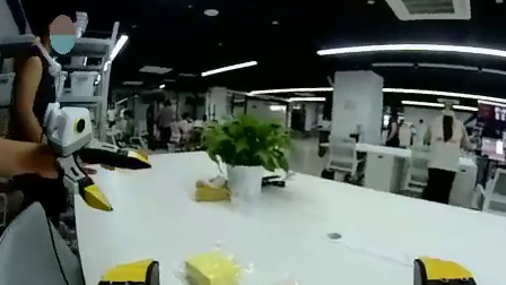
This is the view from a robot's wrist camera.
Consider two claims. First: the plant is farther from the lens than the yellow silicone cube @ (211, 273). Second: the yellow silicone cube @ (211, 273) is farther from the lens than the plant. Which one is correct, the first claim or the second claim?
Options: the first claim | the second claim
the first claim
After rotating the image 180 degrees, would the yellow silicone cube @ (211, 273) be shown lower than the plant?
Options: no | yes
no
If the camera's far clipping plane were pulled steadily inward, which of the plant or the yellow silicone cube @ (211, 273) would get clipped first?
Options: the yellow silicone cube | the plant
the plant
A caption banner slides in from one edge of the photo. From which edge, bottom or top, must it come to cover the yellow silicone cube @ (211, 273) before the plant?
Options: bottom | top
bottom
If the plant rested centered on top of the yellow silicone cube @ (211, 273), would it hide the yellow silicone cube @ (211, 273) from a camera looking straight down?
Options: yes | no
yes
